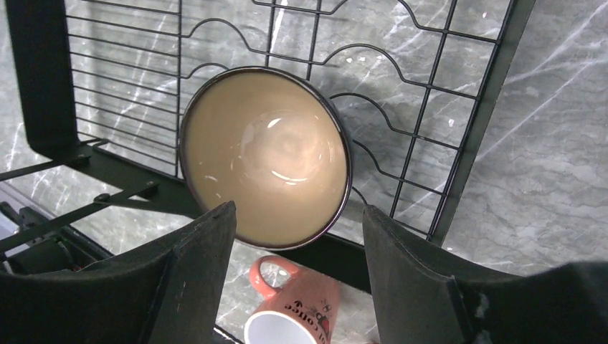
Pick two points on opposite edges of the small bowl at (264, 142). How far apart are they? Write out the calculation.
Physical size ≈ 12.2 cm
Edge pixels: (195, 94), (338, 216)
Size in pixels = √((338 - 195)² + (216 - 94)²) = 188 px
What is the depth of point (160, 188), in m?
0.29
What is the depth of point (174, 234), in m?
0.10
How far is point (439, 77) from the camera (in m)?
0.23
